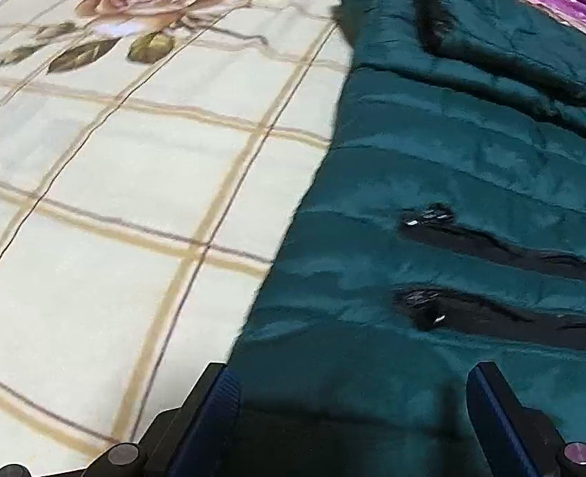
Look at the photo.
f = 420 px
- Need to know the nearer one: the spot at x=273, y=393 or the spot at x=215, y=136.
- The spot at x=273, y=393
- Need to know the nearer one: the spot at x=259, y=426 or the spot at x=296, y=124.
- The spot at x=259, y=426
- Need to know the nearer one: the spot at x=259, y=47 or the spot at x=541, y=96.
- The spot at x=541, y=96
